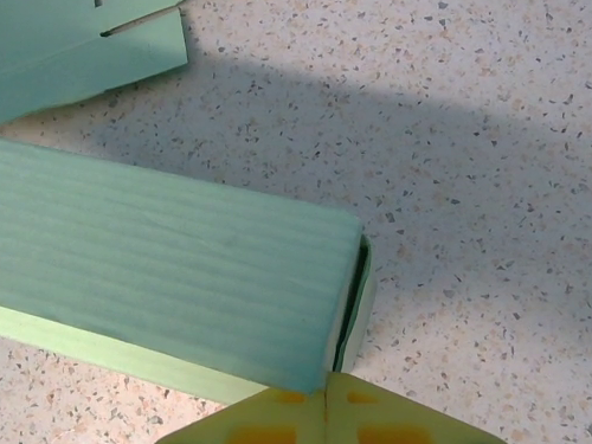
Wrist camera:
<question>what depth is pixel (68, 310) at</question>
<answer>roughly 91 millimetres</answer>
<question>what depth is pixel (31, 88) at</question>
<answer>roughly 257 millimetres</answer>
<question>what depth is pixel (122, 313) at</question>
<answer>roughly 90 millimetres</answer>
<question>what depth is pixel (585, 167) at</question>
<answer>roughly 187 millimetres</answer>
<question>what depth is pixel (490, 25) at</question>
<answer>roughly 209 millimetres</answer>
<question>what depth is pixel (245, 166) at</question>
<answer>roughly 220 millimetres</answer>
